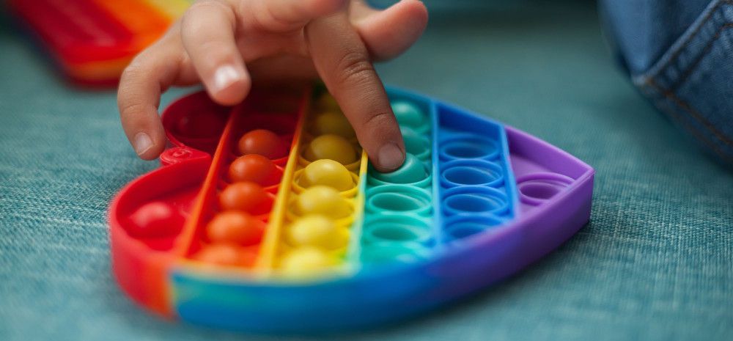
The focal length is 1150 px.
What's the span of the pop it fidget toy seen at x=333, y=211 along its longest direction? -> 0.124 m.
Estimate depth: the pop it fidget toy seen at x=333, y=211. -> 0.297 m.
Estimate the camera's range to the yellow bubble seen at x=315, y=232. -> 0.282 m.
